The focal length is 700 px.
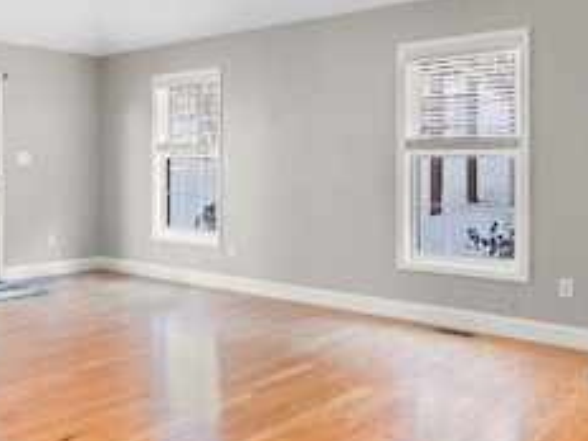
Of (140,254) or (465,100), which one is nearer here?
(465,100)

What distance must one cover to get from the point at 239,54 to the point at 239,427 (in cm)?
394

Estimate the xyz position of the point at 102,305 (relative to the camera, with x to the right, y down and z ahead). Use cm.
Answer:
(-160, 69, 567)

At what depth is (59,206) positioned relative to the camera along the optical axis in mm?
7106

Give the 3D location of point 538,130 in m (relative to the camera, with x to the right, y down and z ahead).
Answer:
(1.54, -0.61, 4.94)

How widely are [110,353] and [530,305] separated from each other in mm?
2765

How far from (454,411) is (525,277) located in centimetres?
173

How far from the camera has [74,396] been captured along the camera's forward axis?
136 inches

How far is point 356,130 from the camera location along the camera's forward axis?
18.7 feet

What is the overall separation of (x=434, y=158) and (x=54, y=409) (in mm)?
3391

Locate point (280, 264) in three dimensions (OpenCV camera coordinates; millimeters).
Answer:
(-168, 366, 6203)

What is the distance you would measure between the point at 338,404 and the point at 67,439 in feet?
4.34

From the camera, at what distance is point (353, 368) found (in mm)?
4197

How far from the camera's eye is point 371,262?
568cm

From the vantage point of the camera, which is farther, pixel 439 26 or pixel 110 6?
pixel 110 6

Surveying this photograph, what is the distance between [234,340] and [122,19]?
3.38 metres

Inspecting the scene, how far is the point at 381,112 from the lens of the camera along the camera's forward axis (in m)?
5.56

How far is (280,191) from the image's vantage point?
6.15m

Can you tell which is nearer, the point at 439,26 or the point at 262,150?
the point at 439,26

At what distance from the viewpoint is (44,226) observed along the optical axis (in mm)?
6966

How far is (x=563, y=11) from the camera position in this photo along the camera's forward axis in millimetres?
4780
